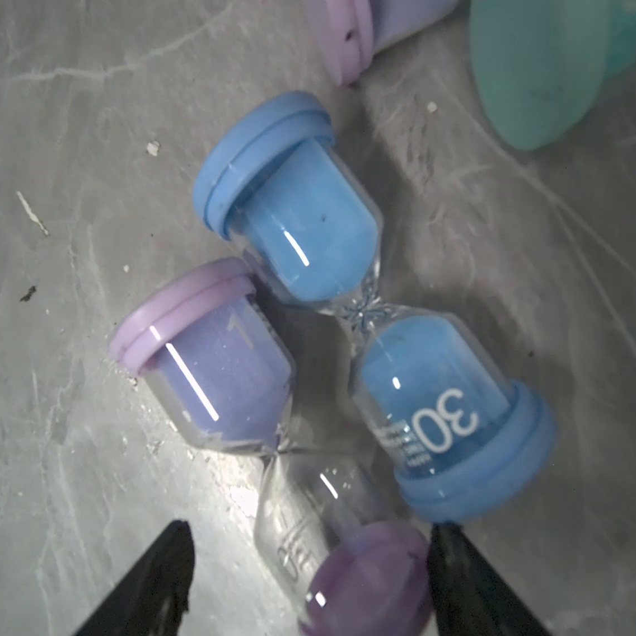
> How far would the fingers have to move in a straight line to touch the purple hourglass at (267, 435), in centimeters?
The gap from the gripper tips to the purple hourglass at (267, 435) is around 2.8 centimeters.
